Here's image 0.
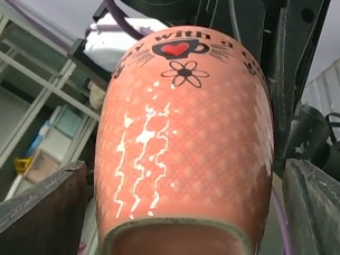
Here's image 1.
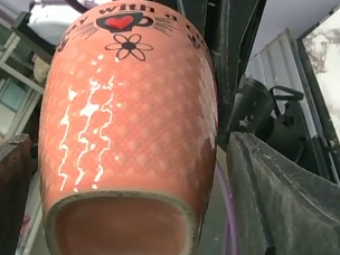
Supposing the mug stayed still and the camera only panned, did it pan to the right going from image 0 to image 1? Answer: Yes.
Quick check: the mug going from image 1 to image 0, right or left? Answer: Right.
